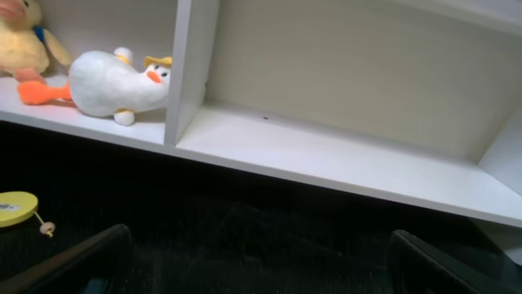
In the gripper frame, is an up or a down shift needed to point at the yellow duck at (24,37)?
up
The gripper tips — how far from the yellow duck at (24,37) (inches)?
approx 17.4 inches
